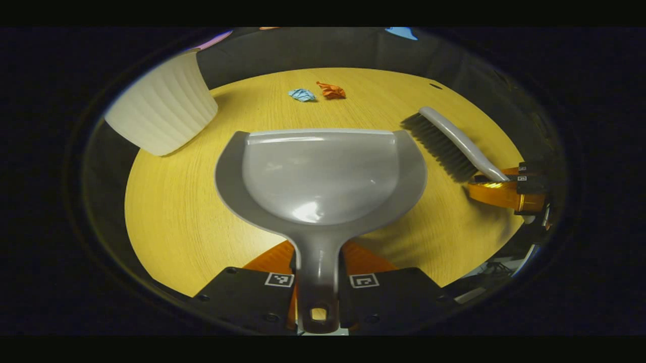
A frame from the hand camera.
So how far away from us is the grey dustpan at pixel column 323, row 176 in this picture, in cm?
The range from the camera to the grey dustpan at pixel column 323, row 176 is 16 centimeters.

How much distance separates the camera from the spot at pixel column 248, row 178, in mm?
Looking through the camera, the spot at pixel column 248, row 178 is about 162 millimeters away.

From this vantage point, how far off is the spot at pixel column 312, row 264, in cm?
From the viewpoint of this photo, the spot at pixel column 312, row 264 is 10 centimeters away.

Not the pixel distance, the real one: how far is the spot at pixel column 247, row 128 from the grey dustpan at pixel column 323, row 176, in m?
The Euclidean distance from the spot at pixel column 247, row 128 to the grey dustpan at pixel column 323, row 176 measures 0.16 meters.

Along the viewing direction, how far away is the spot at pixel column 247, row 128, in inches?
Measured from the camera, the spot at pixel column 247, row 128 is 9 inches away.

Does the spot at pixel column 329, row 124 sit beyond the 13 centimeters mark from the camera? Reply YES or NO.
YES

